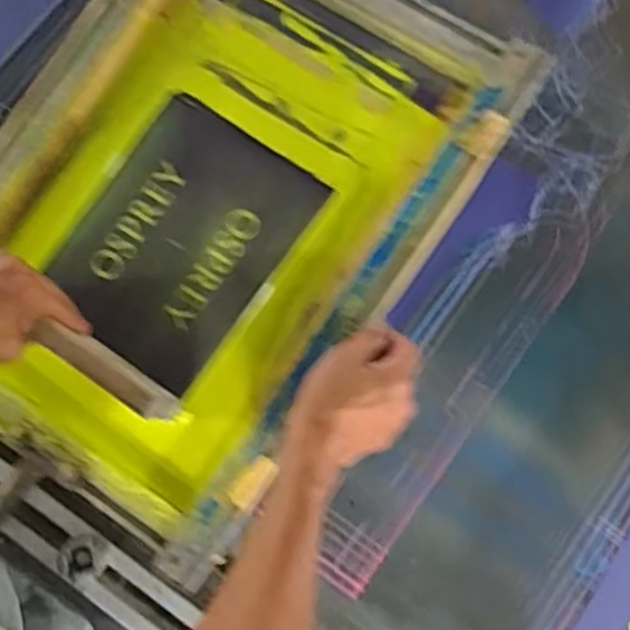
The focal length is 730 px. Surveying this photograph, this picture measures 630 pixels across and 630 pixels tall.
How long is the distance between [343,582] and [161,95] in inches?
19.21

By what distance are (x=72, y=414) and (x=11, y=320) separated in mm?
143

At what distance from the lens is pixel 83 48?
0.686m

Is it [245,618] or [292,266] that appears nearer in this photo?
[245,618]

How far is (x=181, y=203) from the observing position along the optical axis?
68.5 centimetres

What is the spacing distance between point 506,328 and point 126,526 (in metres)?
0.408

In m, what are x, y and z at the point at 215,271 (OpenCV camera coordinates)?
(-0.094, -0.038, 0.672)

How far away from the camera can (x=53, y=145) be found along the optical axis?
0.680m

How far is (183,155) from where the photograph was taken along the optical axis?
2.258 feet

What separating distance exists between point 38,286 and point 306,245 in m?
0.242

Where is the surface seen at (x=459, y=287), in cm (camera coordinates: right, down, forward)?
(14.1, -2.6, 73.9)

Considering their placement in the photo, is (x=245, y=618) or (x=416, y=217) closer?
(x=245, y=618)

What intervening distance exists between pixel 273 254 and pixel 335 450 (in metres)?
0.216

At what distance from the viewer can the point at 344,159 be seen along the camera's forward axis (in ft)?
2.253

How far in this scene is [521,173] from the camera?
30.10 inches

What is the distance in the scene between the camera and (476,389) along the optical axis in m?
0.720

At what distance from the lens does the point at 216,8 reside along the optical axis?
70.7 cm

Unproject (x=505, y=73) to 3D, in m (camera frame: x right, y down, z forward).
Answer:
(0.167, -0.214, 0.679)

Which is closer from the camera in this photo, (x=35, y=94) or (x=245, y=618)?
(x=245, y=618)

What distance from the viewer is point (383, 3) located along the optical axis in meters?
0.679

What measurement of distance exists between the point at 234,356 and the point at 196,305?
60 millimetres
